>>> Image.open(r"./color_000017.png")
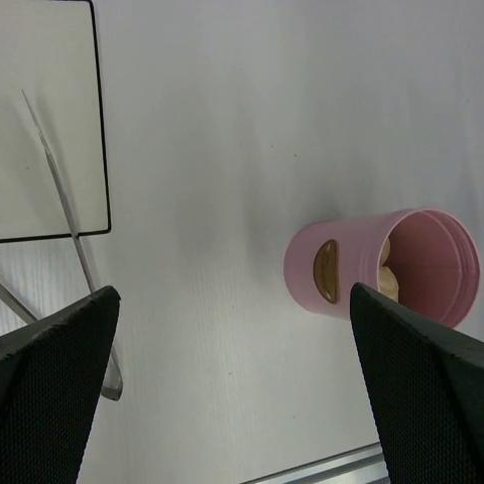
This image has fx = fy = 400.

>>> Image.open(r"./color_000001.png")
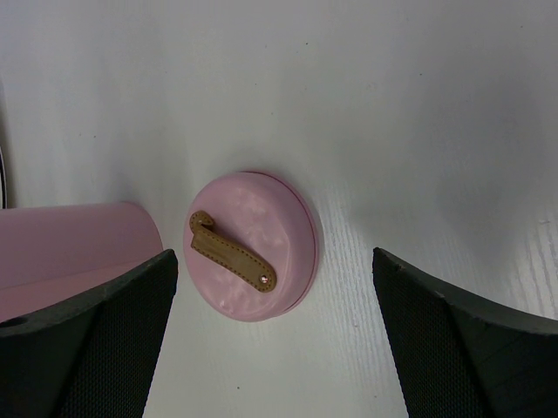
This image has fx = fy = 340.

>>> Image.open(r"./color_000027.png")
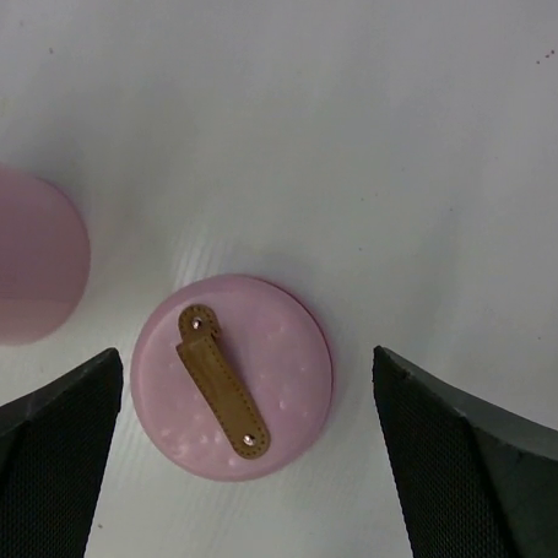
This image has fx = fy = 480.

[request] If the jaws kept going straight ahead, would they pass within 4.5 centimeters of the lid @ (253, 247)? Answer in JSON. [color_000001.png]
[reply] {"result": false}
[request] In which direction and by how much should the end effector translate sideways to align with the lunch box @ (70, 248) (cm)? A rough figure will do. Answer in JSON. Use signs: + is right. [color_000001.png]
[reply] {"right_cm": -15}
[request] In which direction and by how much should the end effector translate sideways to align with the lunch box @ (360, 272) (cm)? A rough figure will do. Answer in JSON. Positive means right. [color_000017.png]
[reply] {"right_cm": 10}
